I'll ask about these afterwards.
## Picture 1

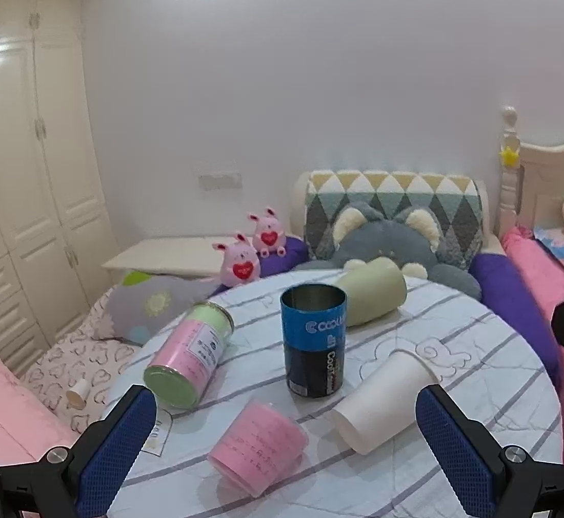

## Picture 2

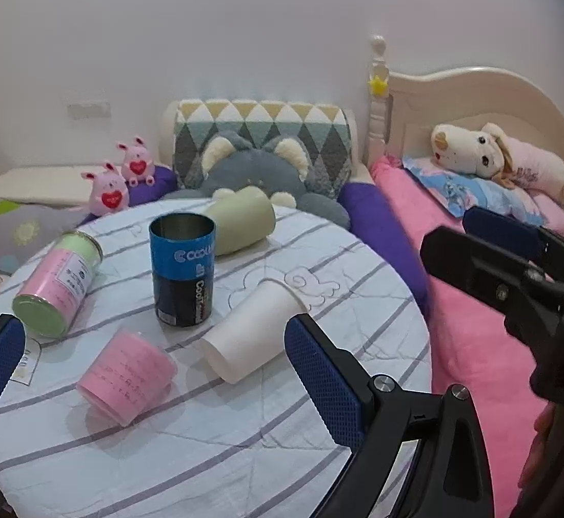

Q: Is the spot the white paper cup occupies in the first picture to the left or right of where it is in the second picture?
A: right
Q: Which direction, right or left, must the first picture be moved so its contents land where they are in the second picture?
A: left
